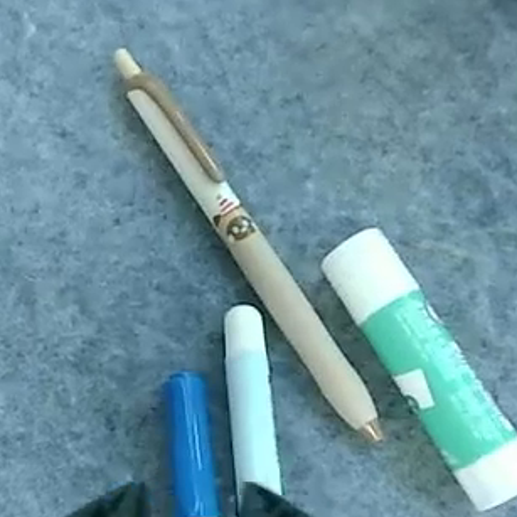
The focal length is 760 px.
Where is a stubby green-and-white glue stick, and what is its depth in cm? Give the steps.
Location: (431, 371)
Endpoints: (345, 243), (515, 498)
Apparent size = sqrt((515 - 345)^2 + (498 - 243)^2) = 306 px
Physical size ≈ 8.0 cm
Distance from the camera = focal length * physical size / apparent size = 760 * 8.0 / 306 = 19.9 cm
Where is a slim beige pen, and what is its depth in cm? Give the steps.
Location: (243, 241)
Endpoints: (118, 49), (377, 440)
Apparent size = sqrt((377 - 118)^2 + (440 - 49)^2) = 469 px
Physical size ≈ 14.1 cm
Distance from the camera = focal length * physical size / apparent size = 760 * 14.1 / 469 = 22.8 cm
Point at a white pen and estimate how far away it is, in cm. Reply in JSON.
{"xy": [251, 388], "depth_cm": 20.6}
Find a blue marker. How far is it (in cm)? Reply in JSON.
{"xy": [189, 447], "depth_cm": 20.2}
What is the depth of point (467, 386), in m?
0.197
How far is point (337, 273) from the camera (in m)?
0.211
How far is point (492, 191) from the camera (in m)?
0.233
